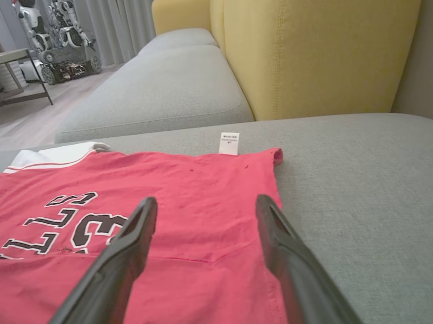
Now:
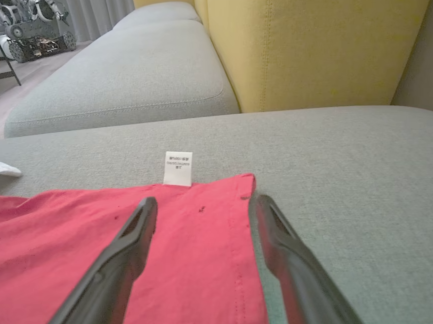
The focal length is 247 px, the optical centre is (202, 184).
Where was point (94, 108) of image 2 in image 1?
[132, 119]
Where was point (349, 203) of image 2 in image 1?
[339, 178]
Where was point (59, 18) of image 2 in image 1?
[87, 45]
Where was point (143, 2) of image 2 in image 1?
[164, 29]
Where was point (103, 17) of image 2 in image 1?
[127, 43]
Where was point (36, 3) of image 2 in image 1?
[67, 32]
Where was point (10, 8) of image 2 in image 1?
[43, 36]
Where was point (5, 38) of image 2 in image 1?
[38, 63]
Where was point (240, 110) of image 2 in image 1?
[255, 120]
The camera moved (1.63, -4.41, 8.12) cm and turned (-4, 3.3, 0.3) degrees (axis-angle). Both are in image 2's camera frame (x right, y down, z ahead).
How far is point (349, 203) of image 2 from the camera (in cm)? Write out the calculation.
Match in image 1: (339, 178)
Lens distortion: small
With the camera's turn undone = (339, 178) rotated by (4, -3.3, -0.3) degrees = (321, 160)
Disparity in y = 160 − 203 = -43 px
Pixels from centre = 160 − 184 = -24 px
Depth = (focal length × move down − pixels from centre × move ahead) / disparity = (247 × (-4.41) − (-24) × 8.12) / (-43) = (-1089.27 − (-194.88)) / (-43) = -894.39 / (-43) = 20.8 cm
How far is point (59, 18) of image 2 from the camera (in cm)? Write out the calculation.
Match in image 1: (87, 45)
Lens distortion: too large to triangulate
Depth ≈ 268.7 cm
